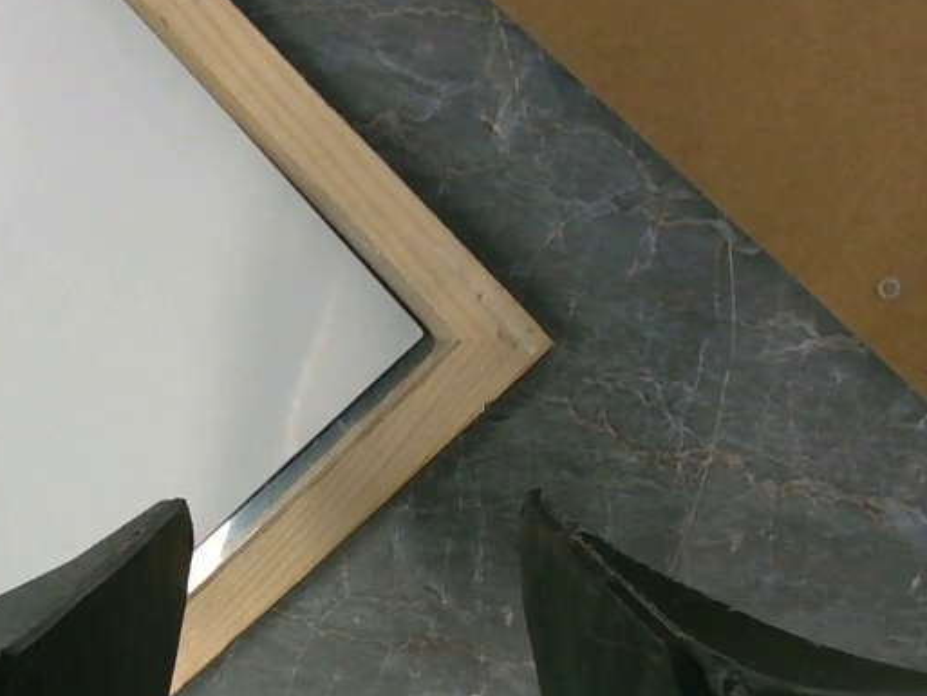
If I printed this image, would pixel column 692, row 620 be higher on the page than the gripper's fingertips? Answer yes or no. No
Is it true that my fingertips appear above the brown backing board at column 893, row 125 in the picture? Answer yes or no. No
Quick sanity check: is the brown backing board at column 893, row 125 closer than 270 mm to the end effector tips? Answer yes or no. Yes
